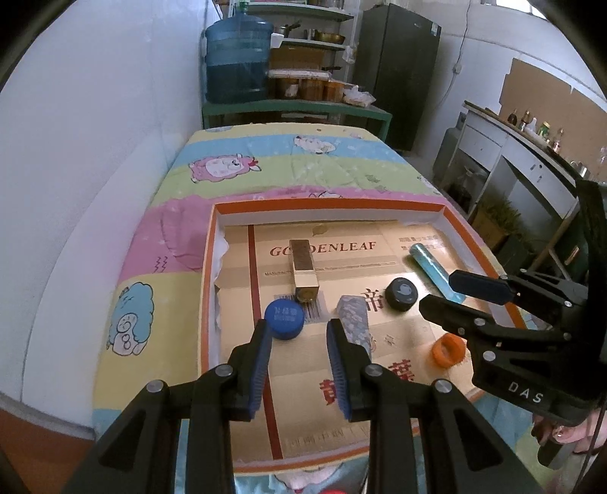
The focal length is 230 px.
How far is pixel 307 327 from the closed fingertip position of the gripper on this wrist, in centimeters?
4.5

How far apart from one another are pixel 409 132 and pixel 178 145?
218.2cm

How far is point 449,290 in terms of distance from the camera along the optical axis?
19.9cm

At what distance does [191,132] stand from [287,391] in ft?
2.29

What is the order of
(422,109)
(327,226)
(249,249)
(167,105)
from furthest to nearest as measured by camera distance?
1. (422,109)
2. (167,105)
3. (327,226)
4. (249,249)

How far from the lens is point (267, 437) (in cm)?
12.1

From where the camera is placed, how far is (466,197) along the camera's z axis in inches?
46.68

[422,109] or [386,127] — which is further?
[422,109]

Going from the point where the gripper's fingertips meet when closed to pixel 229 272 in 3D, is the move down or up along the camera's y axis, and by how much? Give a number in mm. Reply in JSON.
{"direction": "up", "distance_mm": 29}

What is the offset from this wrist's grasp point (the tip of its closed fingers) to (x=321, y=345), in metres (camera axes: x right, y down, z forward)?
(0.016, 0.024, 0.035)

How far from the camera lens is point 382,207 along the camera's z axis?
262mm

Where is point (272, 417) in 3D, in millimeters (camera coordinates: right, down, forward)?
(-19, 100, 130)

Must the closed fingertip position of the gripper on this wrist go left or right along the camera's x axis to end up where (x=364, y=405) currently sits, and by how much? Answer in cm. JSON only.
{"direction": "right", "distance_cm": 2.2}

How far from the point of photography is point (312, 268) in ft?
0.61

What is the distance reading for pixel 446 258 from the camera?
9.65 inches

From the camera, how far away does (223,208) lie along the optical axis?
0.22 m

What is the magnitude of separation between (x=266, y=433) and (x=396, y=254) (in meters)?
0.21

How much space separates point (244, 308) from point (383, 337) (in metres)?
0.11

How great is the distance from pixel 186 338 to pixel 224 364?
0.330 ft

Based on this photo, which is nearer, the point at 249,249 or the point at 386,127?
the point at 249,249

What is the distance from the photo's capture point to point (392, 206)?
0.26 meters

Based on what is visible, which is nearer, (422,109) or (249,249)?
(249,249)

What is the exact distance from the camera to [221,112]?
71.4 centimetres

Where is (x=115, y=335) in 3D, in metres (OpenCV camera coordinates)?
(-0.160, 0.060, 0.148)

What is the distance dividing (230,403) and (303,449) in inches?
3.62

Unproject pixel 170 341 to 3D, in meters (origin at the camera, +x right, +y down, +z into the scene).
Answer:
(-0.103, 0.059, 0.156)

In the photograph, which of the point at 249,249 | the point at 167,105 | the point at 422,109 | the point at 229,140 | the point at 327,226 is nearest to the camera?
the point at 249,249
